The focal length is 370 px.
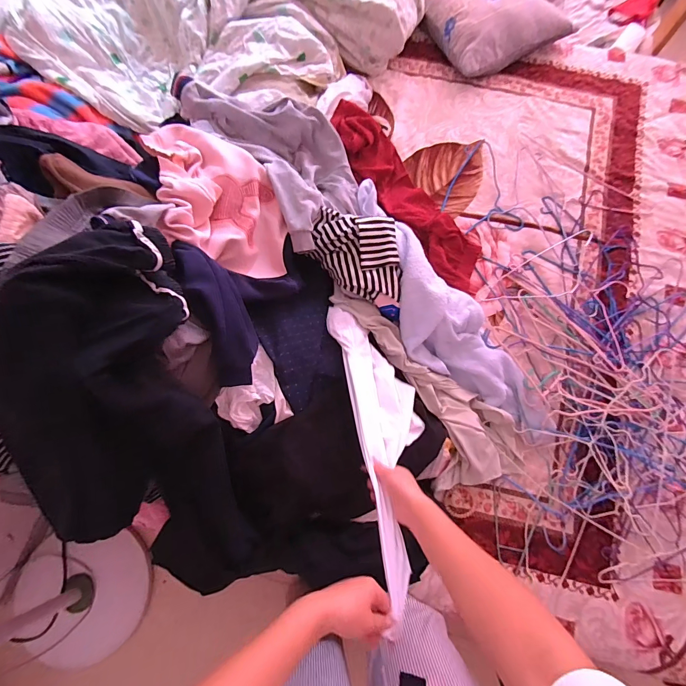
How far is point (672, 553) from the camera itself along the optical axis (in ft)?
2.551

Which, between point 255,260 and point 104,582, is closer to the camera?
point 255,260

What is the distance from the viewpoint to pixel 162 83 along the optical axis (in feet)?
3.489

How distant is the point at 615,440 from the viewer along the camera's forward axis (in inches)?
32.12

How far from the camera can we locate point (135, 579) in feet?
3.932

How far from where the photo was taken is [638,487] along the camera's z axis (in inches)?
31.90

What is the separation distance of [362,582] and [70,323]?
0.485m

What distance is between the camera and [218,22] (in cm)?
102.5

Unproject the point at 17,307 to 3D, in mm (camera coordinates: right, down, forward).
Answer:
(-365, -40, 410)

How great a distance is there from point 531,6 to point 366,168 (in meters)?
0.852

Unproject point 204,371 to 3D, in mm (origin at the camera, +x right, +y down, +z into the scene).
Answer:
(-245, 50, 648)

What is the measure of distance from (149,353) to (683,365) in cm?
121.4

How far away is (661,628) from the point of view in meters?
0.772

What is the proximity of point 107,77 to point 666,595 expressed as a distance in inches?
74.94

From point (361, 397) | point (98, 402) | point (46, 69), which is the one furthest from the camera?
point (46, 69)

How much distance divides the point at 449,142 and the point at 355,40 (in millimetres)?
407

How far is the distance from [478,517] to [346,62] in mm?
1345

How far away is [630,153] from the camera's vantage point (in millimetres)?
1141

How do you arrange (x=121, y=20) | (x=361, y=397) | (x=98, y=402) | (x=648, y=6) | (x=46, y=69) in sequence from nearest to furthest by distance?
1. (x=98, y=402)
2. (x=361, y=397)
3. (x=46, y=69)
4. (x=121, y=20)
5. (x=648, y=6)

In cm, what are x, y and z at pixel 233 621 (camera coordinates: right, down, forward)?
(-36.7, 93.2, 122.4)

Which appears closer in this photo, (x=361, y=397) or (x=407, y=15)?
(x=361, y=397)

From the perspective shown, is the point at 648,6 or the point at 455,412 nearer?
the point at 455,412

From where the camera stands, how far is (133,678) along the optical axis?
1270mm
